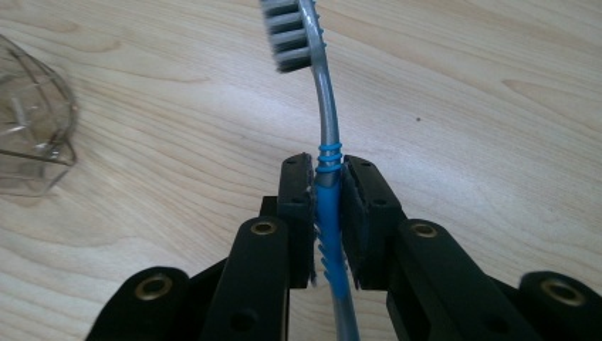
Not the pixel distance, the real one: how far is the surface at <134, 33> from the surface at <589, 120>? roughly 10.4 inches
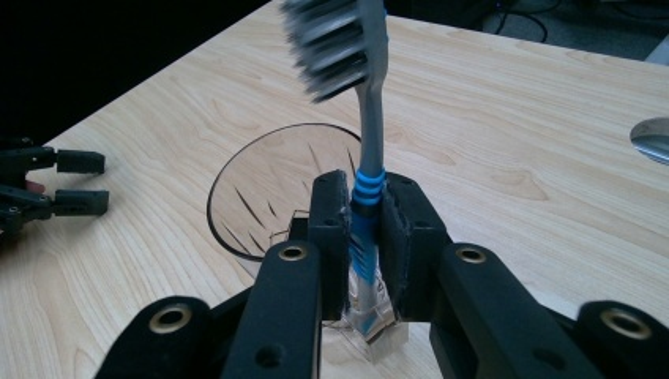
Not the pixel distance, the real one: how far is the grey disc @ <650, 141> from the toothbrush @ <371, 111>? roughly 11.2 inches
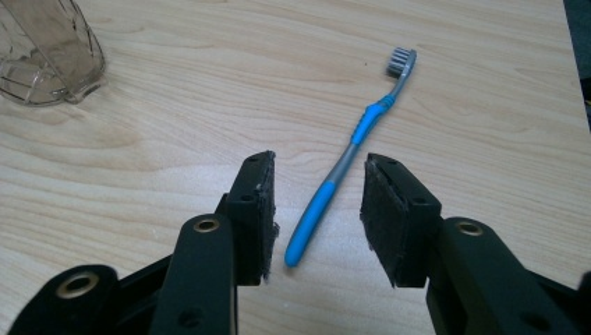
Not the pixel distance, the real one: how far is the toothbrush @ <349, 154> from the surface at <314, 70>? roughly 3.3 inches
